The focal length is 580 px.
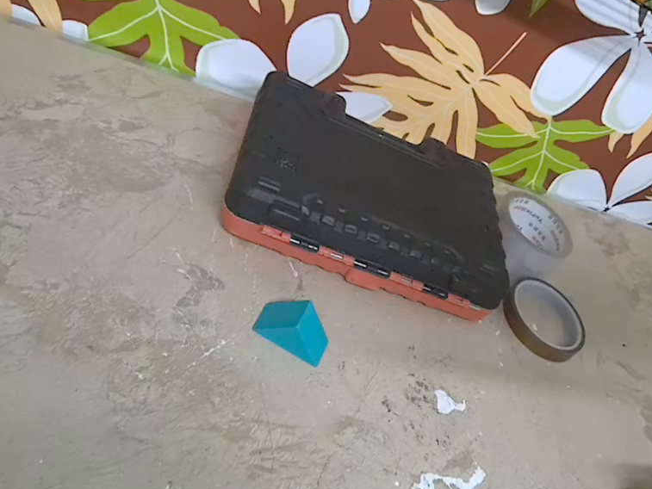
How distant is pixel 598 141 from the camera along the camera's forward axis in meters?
0.766

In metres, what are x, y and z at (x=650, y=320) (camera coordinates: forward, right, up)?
(0.683, 0.404, -0.089)

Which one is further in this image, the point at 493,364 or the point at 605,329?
the point at 605,329

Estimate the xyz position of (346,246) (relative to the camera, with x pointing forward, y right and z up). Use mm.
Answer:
(494, 20, -2)

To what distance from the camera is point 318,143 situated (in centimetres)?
54.5

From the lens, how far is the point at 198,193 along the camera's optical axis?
20.81 inches

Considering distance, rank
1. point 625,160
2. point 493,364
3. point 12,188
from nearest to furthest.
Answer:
point 12,188 < point 493,364 < point 625,160

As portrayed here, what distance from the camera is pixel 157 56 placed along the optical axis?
65.5 centimetres

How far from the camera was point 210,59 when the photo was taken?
661 mm

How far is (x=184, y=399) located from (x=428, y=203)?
10.92 inches

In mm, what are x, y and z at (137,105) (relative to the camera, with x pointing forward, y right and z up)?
(573, -175, 123)

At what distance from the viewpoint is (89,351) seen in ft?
1.310

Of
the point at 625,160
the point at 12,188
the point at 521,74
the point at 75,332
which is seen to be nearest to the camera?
the point at 75,332

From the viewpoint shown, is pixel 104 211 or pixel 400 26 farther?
pixel 400 26

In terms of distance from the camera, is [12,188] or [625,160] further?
[625,160]

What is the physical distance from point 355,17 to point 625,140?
16.27 inches

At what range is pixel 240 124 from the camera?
613 mm

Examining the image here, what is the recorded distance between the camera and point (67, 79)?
1.831 feet

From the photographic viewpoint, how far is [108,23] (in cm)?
62.9

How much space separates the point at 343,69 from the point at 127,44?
23.2cm

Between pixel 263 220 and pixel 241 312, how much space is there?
73 millimetres

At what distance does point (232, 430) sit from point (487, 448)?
0.212 meters

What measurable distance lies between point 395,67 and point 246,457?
1.489 ft
